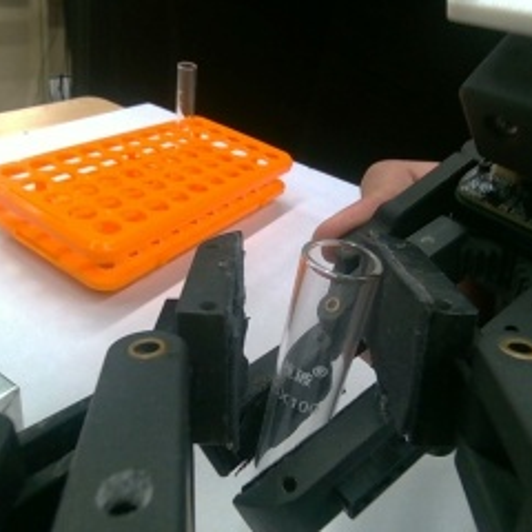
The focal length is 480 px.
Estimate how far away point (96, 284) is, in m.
0.301
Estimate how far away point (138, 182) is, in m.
0.353
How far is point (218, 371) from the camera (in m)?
0.079
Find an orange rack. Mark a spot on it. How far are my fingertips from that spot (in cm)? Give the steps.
Where the fingertips would meet: pixel (297, 274), depth ≈ 11.2 cm
Orange rack: pixel (111, 202), depth ≈ 32.9 cm
Ahead = object depth − fingertip depth = 32.9 − 11.2 = 21.7 cm
Right of the fingertips ≈ -10.7 cm
Down from the fingertips ≈ -4.5 cm
Total distance = √(ahead² + right² + down²) = √(21.7² + (-10.7)² + (-4.5)²) = 24.6 cm
